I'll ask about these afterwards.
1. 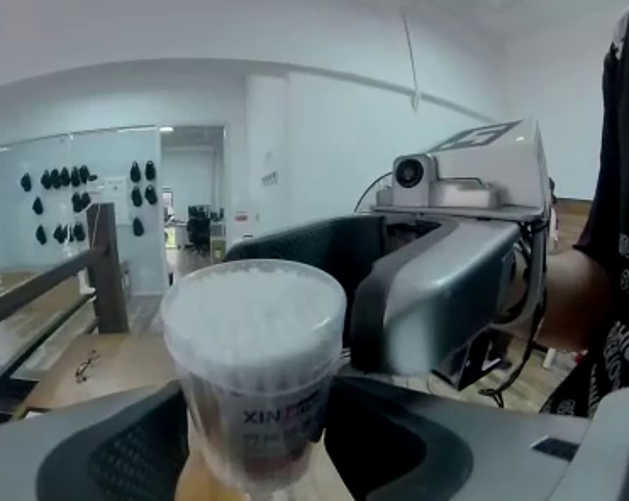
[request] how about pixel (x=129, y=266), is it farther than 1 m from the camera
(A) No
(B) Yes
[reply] B
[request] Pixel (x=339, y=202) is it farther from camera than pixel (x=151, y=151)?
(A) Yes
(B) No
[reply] B
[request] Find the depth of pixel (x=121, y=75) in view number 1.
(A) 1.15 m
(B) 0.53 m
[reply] A
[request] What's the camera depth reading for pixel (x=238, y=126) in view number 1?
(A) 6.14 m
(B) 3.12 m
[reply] B
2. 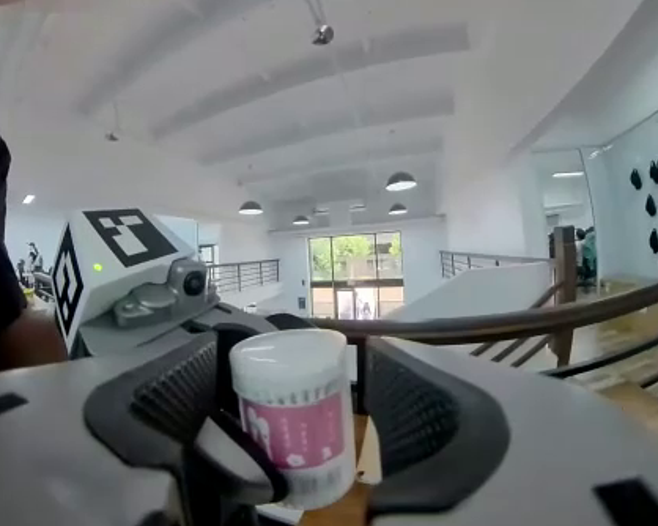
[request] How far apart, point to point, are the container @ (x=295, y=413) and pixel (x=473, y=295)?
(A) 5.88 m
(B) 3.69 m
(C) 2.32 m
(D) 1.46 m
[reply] C
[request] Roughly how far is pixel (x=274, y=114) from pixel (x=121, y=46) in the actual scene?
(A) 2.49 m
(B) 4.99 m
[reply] A
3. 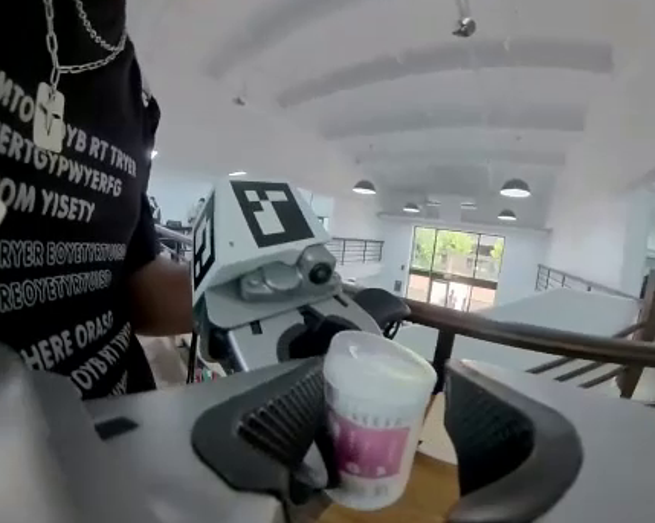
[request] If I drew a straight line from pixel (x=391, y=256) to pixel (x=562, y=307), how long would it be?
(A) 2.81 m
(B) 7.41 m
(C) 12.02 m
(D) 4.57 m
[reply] D
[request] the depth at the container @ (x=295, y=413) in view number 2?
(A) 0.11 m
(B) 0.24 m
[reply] A
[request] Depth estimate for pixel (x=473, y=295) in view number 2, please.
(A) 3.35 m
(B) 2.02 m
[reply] B
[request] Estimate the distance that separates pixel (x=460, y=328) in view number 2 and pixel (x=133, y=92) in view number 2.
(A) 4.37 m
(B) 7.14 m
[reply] A
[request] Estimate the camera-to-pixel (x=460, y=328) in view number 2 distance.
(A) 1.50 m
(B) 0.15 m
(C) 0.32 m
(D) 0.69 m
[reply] D
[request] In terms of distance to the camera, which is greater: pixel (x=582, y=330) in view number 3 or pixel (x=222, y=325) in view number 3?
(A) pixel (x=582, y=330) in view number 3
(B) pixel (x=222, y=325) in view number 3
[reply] A
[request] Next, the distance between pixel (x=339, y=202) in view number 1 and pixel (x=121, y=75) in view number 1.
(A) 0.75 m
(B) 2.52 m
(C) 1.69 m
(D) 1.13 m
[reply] C
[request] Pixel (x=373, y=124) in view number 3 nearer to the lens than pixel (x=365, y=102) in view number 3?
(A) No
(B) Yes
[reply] A
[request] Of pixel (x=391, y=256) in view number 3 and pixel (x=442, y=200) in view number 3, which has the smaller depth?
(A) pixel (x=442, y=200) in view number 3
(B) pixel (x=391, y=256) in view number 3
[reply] A
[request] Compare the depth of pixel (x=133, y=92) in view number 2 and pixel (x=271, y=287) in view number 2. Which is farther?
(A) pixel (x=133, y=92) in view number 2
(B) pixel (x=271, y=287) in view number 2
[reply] B
